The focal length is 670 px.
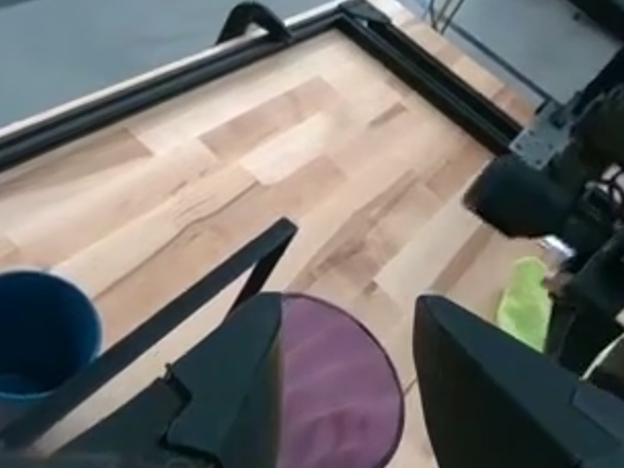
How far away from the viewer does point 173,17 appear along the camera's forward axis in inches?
84.67

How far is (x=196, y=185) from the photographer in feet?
2.00

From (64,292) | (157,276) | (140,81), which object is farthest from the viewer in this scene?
(140,81)

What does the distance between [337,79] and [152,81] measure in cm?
25.4

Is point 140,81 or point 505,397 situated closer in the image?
point 505,397

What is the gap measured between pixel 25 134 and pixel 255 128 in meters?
0.24

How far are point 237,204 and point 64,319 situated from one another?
0.25 meters

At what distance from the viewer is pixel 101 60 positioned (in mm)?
1886

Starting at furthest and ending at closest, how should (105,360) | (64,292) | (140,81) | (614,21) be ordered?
(614,21) > (140,81) > (64,292) > (105,360)

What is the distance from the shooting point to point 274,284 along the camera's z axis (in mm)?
575

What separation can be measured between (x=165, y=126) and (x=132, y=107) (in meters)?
0.04

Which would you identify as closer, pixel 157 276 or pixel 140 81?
pixel 157 276

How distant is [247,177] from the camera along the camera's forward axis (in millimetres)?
644

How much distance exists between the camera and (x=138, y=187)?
22.79 inches

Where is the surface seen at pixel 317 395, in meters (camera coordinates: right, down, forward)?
(0.002, 0.076, 0.318)

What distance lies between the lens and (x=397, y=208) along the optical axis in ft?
2.33

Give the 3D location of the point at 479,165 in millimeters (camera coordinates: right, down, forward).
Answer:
(205, -86, 823)

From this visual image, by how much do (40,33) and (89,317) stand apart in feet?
5.67

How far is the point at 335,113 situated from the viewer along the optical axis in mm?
768

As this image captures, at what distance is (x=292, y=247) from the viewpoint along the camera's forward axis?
61.0cm

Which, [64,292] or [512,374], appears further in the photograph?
[64,292]

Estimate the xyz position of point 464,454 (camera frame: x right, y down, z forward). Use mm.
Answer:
(19, 28, 85)

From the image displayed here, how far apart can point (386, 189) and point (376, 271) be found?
4.80 inches
